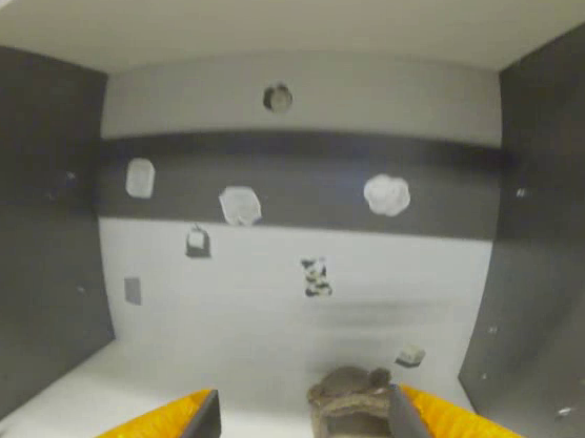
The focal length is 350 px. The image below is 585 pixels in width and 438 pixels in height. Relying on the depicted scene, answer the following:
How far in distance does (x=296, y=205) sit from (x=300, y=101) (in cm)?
13.0

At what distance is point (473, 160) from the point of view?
324 millimetres

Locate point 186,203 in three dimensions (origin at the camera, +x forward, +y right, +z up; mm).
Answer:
(377, -122, 22)

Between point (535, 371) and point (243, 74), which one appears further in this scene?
point (243, 74)

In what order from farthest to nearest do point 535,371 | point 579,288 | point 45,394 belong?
point 45,394, point 535,371, point 579,288

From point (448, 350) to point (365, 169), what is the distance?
0.875 ft

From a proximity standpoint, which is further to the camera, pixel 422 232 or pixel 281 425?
pixel 422 232

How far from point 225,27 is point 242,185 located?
0.19 metres

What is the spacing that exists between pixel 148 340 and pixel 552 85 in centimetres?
57.1

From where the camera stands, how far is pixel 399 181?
1.117 ft

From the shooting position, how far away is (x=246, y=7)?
0.23 m

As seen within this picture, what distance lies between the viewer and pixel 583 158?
17.5 centimetres

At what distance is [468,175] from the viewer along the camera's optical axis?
0.33m

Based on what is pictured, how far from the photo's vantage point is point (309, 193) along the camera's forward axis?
0.36 m

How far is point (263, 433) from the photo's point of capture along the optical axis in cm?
26.7

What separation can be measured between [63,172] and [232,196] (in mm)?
207

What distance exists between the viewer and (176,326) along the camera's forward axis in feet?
1.31

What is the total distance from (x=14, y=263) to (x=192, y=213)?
0.21 m

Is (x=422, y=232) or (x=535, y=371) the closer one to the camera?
(x=535, y=371)

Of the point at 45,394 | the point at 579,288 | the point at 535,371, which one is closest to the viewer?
the point at 579,288

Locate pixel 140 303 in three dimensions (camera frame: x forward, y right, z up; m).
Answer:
(0.403, -0.204, -0.122)

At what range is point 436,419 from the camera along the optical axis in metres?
0.10

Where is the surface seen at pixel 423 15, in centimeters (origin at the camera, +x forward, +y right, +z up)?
(22.0, 10.6, 19.9)
